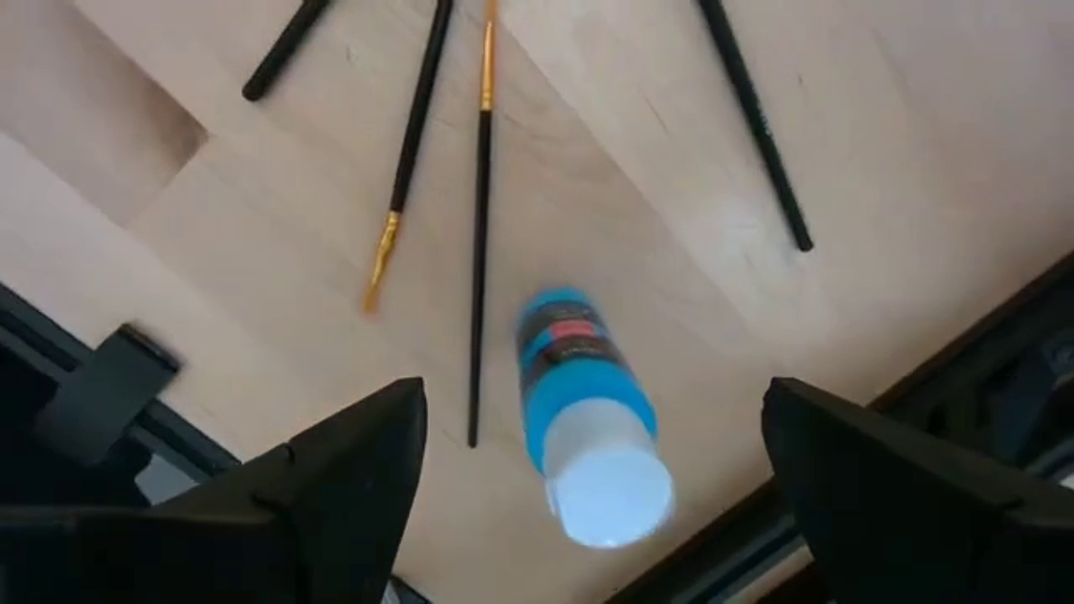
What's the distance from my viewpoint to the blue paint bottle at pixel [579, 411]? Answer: 13.2 centimeters
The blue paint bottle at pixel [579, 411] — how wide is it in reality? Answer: 3.4 centimeters
